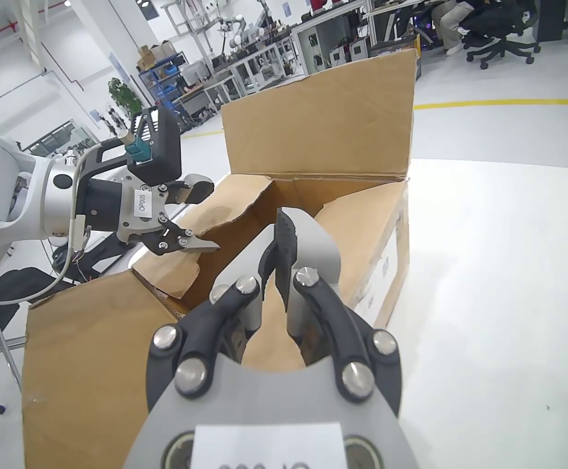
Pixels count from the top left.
Need depth of the box at pixel (205,217) from the camera. I need it in feet. Format: JSON Answer: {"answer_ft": 1.1}
How far away from the viewer does the surface at (150,237) sit (feet)? Format: JSON Answer: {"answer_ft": 0.8}
Estimate, in the real 3D scene, the distance from the surface at (489,359) to the box at pixel (205,217). I need it in feet. Format: JSON Answer: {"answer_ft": 1.3}
From this vantage point, how far off is the surface at (218,72) (feet)? Format: JSON Answer: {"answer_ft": 14.4}
